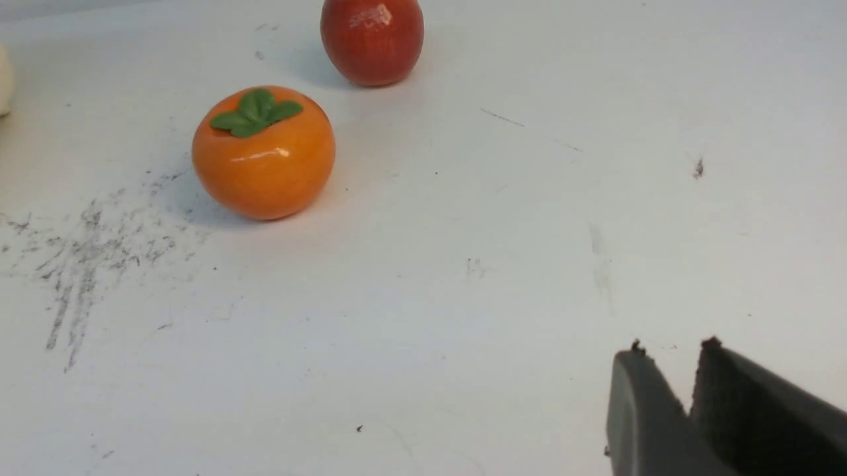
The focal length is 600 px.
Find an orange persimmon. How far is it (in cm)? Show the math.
Location: (263, 151)
Edge pixels: (203, 118), (325, 183)
Span in the image = √((325 - 203)² + (183 - 118)²) = 138 px
Physical span ≈ 8.1 cm
Distance = focal length · physical span / span in the image = 600 · 8.1 / 138 = 35.2 cm
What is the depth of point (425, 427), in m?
0.254
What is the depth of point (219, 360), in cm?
29.4
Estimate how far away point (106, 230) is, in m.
0.385
